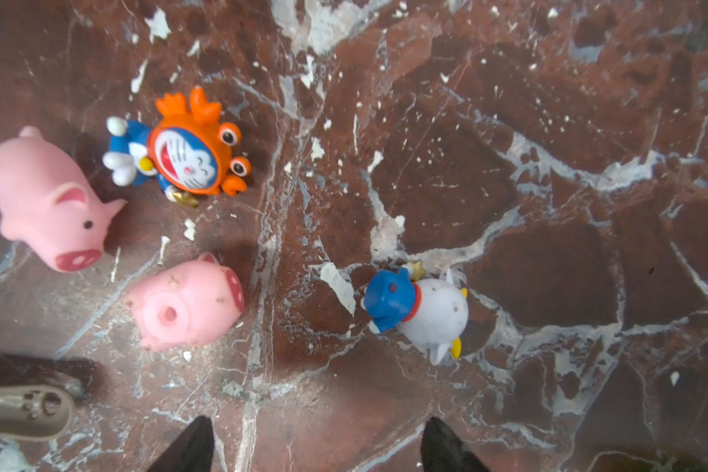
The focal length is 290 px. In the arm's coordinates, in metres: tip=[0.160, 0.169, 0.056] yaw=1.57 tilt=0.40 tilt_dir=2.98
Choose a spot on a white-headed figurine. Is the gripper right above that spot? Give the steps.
White-headed figurine: at (421, 311)
Where the gripper would land: (303, 363)
Gap right in the image ≈ 0.049 m
Gap up in the image ≈ 0.029 m
Image right, in the arm's axes = (cos(yaw), sin(yaw)) = (cos(1.57), sin(1.57)) = (0.001, 1.000)
Image up, in the arm's axes = (-sin(yaw), cos(yaw)) = (-1.000, 0.001)
Move = gap right × image right + gap up × image up = 0.049 × (0.001, 1.000) + 0.029 × (-1.000, 0.001) = (-0.029, 0.049) m
Goal = tip + move = (0.160, 0.169) + (-0.029, 0.049) = (0.131, 0.218) m
Length of the move = √((-0.029)² + 0.049²) = 0.057 m
Lined up (within 0.02 m)? 0.057 ≥ 0.02, so no
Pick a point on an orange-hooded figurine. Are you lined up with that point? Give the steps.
Orange-hooded figurine: at (192, 153)
Where the gripper would land: (303, 363)
Gap right in the image ≈ -0.041 m
Gap up in the image ≈ 0.086 m
Image right, in the arm's axes = (cos(yaw), sin(yaw)) = (cos(1.57), sin(1.57)) = (0.001, 1.000)
Image up, in the arm's axes = (-sin(yaw), cos(yaw)) = (-1.000, 0.001)
Move = gap right × image right + gap up × image up = -0.041 × (0.001, 1.000) + 0.086 × (-1.000, 0.001) = (-0.086, -0.041) m
Goal = tip + move = (0.160, 0.169) + (-0.086, -0.041) = (0.074, 0.128) m
Length of the move = √((-0.086)² + (-0.041)²) = 0.095 m
Lined up (within 0.02 m)? 0.095 ≥ 0.02, so no
